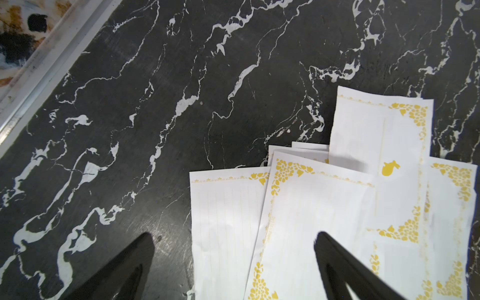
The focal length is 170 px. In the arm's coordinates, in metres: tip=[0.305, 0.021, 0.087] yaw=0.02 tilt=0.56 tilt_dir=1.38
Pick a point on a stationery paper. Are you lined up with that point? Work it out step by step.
Stationery paper: pixel (227, 193)
Going straight down, the gripper lands at: (225, 206)
Offset right in the image ≈ 0.002 m
Offset up in the image ≈ 0.012 m
Image right, in the arm's axes = (cos(yaw), sin(yaw)) = (cos(0.02), sin(0.02)) = (1.000, 0.020)
Image up, in the arm's axes = (-sin(yaw), cos(yaw)) = (-0.020, 1.000)
Move = offset right × image right + offset up × image up = 0.002 × (1.000, 0.020) + 0.012 × (-0.020, 1.000) = (0.002, 0.012) m
New position = tip + move = (0.305, 0.021) + (0.002, 0.012) = (0.307, 0.033) m
Distance to move = √(0.002² + 0.012²) = 0.012 m
Lined up (within 0.02 m)? 0.012 < 0.02, so yes
